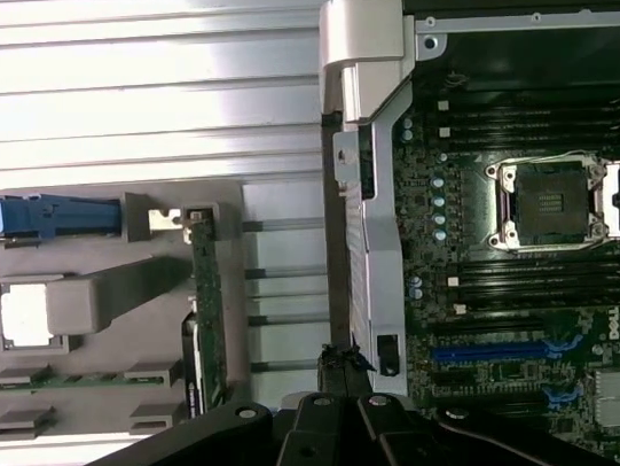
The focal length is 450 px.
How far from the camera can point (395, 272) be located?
0.687 feet

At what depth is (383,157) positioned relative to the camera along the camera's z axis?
0.223 metres

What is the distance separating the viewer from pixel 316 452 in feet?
0.276

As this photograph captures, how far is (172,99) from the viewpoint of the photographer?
1.237 ft

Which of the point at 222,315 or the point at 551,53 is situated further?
the point at 222,315

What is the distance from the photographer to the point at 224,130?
377mm

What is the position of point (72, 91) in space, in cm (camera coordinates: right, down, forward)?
(-19.9, -11.9, 38.0)

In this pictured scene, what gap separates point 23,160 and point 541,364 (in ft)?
1.518

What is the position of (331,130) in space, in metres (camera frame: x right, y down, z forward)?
(0.017, -0.081, 0.354)

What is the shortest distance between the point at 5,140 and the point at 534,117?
0.438 m

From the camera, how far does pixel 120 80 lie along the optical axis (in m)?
0.378

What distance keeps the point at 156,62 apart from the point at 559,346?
402 millimetres

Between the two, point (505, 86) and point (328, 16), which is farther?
point (505, 86)

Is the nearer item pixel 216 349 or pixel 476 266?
pixel 216 349

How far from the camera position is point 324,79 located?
0.237m

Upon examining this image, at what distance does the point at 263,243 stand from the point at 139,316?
0.393 ft

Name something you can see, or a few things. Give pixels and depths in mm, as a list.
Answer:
- thin green-edged card [205,304]: 314 mm
- empty CPU socket [551,201]: 352 mm

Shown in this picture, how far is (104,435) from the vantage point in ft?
1.278
